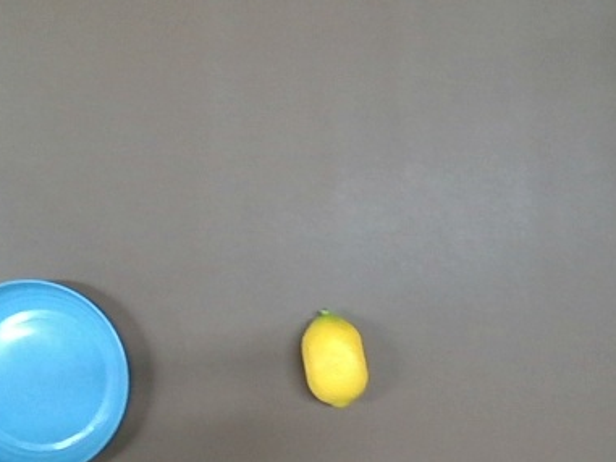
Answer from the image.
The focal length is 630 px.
Would a sleeve tailored to the lemon be too loose on the blue plate at pixel 29,369?
A. yes
B. no
Answer: B.
Which side of the image has the blue plate at pixel 29,369 in it, left or right?
A. right
B. left
Answer: B.
Could a hand that only just wraps around the lemon manage to wrap around the blue plate at pixel 29,369?
A. no
B. yes
Answer: A.
